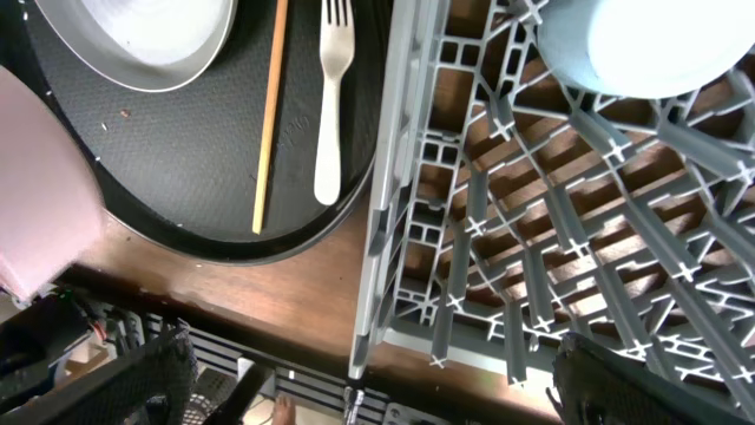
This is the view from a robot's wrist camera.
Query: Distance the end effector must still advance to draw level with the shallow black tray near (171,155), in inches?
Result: Approximately 10.8 inches.
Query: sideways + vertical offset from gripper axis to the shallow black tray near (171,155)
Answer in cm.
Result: You'd move 19.2 centimetres to the left and 2.9 centimetres down.
